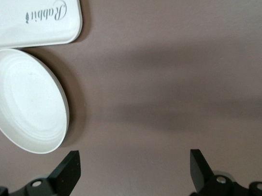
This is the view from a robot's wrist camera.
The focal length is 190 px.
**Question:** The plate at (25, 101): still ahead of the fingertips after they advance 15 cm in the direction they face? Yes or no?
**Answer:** yes

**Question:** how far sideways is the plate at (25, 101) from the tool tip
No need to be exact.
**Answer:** left: 9 in

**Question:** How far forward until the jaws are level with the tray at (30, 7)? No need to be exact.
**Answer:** approximately 6 in

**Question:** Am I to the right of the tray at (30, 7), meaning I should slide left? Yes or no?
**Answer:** yes

